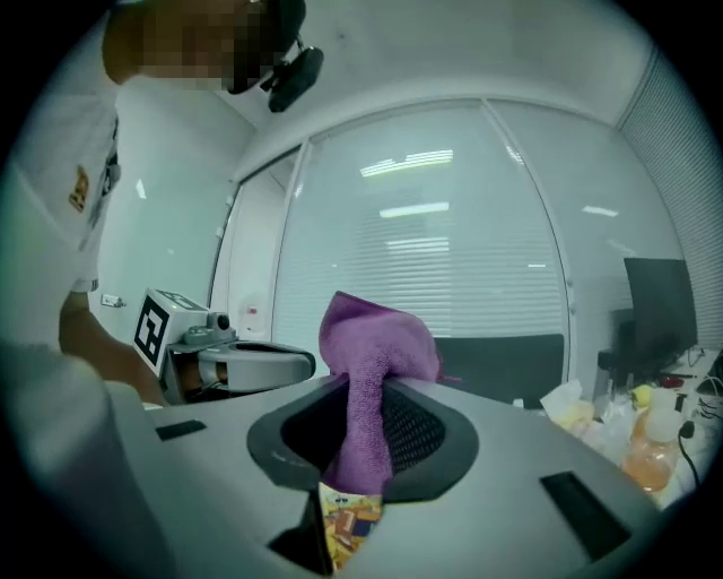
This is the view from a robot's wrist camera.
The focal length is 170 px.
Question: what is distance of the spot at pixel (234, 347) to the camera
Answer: 15.3 cm.

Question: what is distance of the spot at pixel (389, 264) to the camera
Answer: 63.8 cm.

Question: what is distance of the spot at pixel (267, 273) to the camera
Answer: 156.0 cm.

